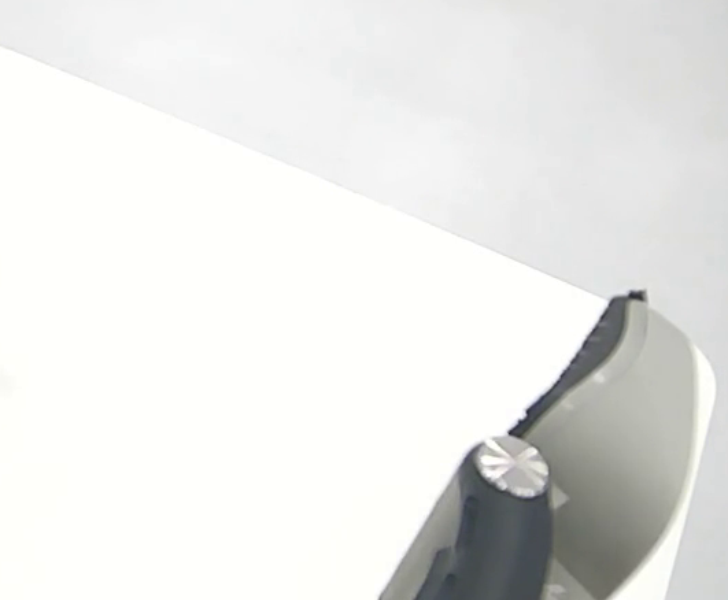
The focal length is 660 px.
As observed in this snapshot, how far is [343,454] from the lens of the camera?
0.358 m

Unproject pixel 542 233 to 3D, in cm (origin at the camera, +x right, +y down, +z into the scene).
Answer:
(29.5, -11.3, 123.3)

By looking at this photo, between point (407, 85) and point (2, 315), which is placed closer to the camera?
point (2, 315)

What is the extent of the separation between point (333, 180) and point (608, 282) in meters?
0.486

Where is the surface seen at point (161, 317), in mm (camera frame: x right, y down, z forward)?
(-119, 12, 373)

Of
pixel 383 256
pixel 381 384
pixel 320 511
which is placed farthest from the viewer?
pixel 383 256

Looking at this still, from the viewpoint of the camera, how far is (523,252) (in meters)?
1.205

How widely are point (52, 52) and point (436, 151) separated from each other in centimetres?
78.2

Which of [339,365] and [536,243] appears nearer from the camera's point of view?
[339,365]

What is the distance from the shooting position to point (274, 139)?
121.5 centimetres

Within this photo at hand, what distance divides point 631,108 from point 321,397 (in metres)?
1.263

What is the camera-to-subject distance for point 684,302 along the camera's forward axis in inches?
47.92

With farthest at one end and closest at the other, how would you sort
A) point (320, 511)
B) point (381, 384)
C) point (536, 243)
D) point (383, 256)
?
point (536, 243)
point (383, 256)
point (381, 384)
point (320, 511)

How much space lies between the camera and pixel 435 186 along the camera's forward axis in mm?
1236

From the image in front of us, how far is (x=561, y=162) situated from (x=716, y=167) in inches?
11.68

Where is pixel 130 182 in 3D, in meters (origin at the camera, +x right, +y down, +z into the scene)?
(-0.154, -0.077, 0.413)

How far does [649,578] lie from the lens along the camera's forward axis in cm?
36.2

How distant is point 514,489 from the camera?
3.24 inches

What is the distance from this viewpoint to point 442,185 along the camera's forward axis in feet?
4.076

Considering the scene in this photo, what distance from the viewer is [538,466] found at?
8.4 cm

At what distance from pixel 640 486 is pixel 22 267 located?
376 mm

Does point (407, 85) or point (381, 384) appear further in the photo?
point (407, 85)

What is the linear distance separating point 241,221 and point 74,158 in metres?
0.127
